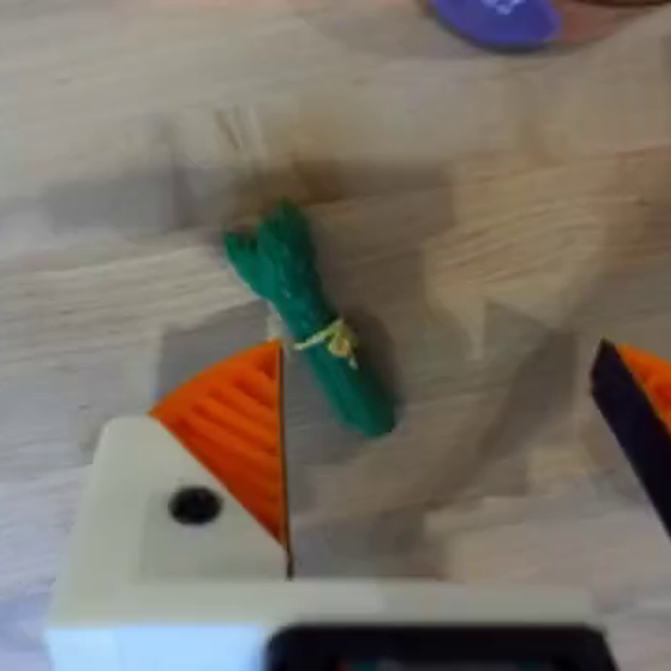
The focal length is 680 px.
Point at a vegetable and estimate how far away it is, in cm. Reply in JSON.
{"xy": [312, 325], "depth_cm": 27.0}
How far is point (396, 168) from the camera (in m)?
0.288
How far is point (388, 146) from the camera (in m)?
0.287
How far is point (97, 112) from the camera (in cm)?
27.6
